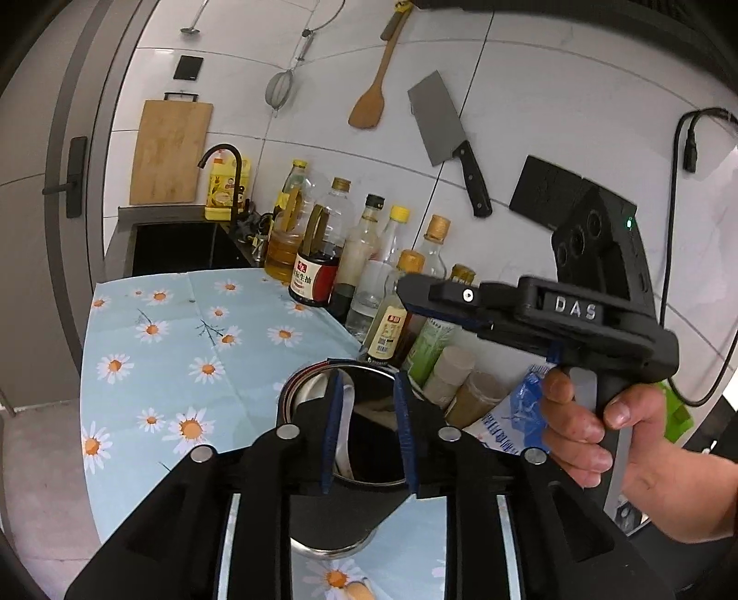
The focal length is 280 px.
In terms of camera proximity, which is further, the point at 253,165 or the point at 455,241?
the point at 253,165

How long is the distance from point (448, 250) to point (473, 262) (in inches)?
1.90

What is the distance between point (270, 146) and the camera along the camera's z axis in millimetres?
852

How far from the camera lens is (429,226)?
40.3cm

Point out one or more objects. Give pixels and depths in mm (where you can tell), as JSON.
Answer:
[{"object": "salt bag", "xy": [508, 416], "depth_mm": 325}, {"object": "cleaver", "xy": [443, 125], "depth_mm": 390}, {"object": "wooden spatula", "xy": [374, 93], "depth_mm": 483}, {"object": "black tap", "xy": [237, 181], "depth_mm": 782}, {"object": "white spoon", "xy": [345, 443]}]

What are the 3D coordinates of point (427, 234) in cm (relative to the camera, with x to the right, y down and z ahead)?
(8.4, -11.0, 40.8)

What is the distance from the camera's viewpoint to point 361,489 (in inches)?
4.69

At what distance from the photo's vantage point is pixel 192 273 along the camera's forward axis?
537 millimetres

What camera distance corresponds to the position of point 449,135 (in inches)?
15.25

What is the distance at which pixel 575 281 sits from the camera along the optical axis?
6.41 inches

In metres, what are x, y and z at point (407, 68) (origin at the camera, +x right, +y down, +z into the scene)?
(0.074, -0.488, 0.422)

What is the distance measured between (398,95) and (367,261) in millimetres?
352

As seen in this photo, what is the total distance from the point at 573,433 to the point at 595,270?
0.323 feet

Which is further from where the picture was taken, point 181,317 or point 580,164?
point 181,317

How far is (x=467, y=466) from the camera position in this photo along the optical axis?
0.068 metres

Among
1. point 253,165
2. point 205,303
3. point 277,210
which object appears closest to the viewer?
point 205,303

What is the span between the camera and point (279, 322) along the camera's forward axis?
0.495m

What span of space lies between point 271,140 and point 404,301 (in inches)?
38.75
